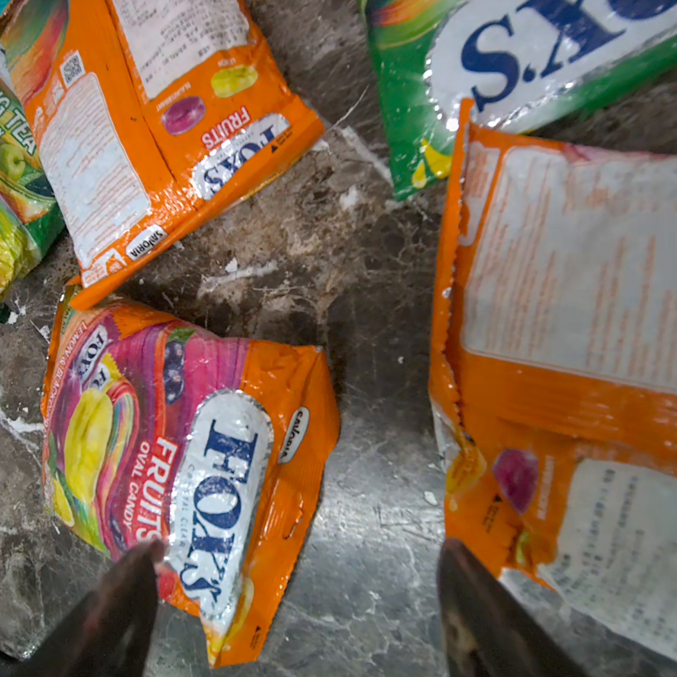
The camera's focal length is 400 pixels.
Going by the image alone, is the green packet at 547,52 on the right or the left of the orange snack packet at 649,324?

left

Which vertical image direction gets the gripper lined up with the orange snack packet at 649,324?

up

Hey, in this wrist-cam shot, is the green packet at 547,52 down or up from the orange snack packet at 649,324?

up

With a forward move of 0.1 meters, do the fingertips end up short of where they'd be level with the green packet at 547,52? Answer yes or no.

No.

